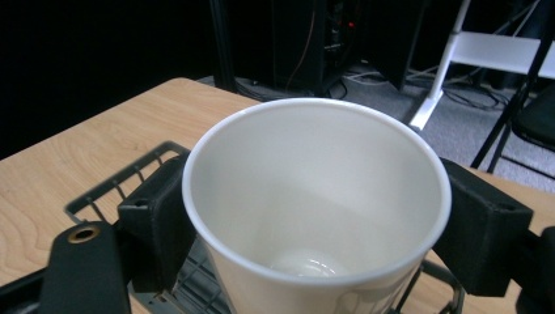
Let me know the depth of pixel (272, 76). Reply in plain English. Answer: About 1524 millimeters.
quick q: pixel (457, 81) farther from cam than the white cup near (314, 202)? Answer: yep
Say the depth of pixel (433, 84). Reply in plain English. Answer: About 1576 millimeters.
